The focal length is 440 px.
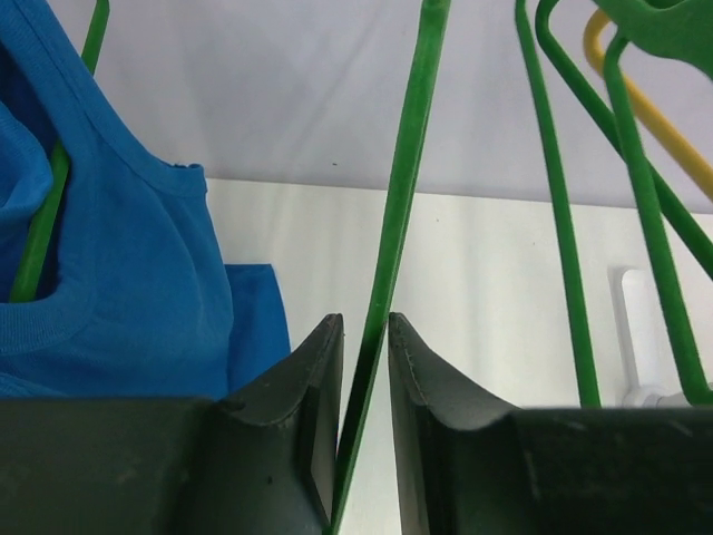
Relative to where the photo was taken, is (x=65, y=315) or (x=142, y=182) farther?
(x=142, y=182)

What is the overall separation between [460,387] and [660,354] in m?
0.588

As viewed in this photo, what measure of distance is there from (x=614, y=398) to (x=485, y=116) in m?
0.377

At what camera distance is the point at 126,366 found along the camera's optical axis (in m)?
0.274

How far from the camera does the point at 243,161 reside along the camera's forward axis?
2.126 ft

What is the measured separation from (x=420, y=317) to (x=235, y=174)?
36.2cm

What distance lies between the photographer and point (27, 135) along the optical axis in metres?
0.228

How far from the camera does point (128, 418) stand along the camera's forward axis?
0.109ft

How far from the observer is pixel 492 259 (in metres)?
0.610

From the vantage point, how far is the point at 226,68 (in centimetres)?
50.5

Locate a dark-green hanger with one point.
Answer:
(396, 223)

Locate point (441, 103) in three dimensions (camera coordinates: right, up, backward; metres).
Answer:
(0.095, 0.196, -0.516)

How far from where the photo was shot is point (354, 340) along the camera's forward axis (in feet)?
1.845

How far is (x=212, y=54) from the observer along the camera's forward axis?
48.8 centimetres

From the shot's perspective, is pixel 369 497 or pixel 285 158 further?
pixel 285 158

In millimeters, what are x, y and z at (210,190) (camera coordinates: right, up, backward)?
(-236, 121, -673)

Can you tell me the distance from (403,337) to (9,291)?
0.731 feet

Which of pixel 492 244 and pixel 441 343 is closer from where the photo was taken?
pixel 441 343
